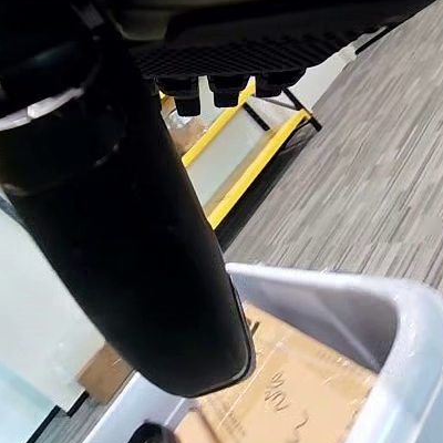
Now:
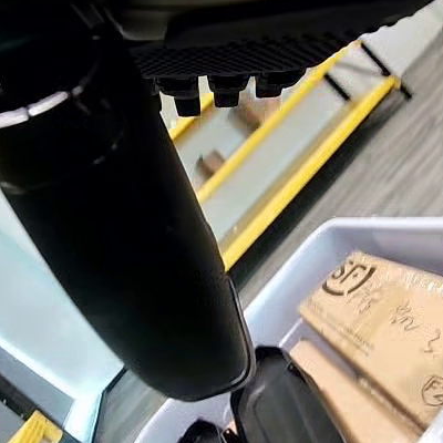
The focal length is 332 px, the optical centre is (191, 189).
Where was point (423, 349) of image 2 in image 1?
[289, 439]
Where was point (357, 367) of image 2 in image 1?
out of view
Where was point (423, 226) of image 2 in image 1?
[296, 282]
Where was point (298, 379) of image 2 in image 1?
out of view
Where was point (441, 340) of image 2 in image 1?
[307, 426]
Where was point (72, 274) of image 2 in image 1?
on the gripper
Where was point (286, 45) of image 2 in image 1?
on the gripper
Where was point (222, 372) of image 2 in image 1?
on the gripper
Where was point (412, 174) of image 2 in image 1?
[321, 202]
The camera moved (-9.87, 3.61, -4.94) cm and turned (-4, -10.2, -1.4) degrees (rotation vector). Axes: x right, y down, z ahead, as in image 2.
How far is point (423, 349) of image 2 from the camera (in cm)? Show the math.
Match in image 1: (289, 439)
Lens distortion: small
Without the rotation = (289, 439) rotated by (4, 10.2, 1.4) degrees = (344, 423)
Shift in x = 344 - 423 = -79 px
Pixels from centre = 344 - 191 = 153 px
Depth = (focal length × move right - pixels from centre × move ahead) / shift = (332 × (-9.87) - 153 × (-4.94)) / (-79) = (-3276.84 - (-755.82)) / (-79) = -2521.02 / (-79) = 31.9 cm
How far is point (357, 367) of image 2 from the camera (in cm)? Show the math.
Match in image 1: out of view, so can't triangulate
Depth by eye ≈ 37.4 cm
